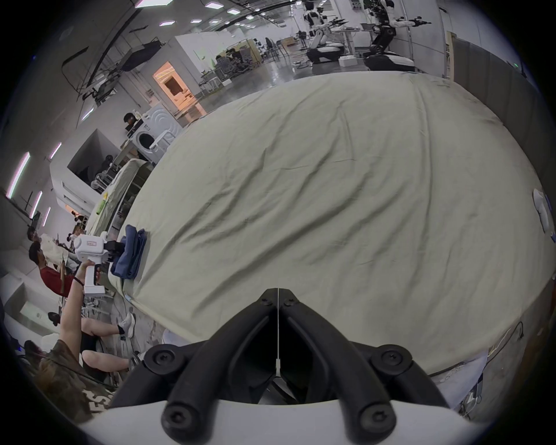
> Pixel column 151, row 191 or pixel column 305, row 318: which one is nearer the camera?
pixel column 305, row 318
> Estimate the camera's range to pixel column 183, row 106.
5.221 m
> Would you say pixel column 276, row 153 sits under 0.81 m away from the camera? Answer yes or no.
yes
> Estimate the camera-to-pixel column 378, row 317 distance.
0.166 m
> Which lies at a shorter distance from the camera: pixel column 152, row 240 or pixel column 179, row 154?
pixel column 152, row 240
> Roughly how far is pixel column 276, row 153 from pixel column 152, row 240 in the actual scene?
0.455 m
